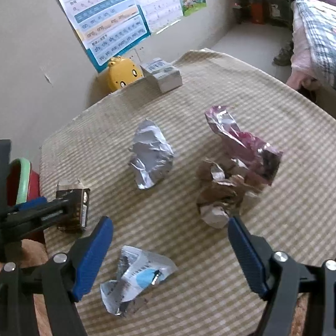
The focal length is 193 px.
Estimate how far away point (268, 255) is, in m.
0.075
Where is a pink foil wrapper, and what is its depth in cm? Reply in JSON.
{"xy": [241, 141], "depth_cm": 23.6}
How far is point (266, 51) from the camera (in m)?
1.201
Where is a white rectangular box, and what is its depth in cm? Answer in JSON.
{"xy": [163, 73], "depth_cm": 36.2}
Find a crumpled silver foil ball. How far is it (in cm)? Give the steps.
Location: (152, 157)
Endpoints: (131, 159), (170, 146)
Apparent size = √((170 − 131)² + (159 − 146)²) = 41 px
Actual size ≈ 5.4 cm
Depth = focal length × actual size / apparent size = 193 × 5.4 / 41 = 25.4 cm
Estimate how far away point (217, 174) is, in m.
0.210
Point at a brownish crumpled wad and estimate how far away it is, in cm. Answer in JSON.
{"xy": [219, 195], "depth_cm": 18.6}
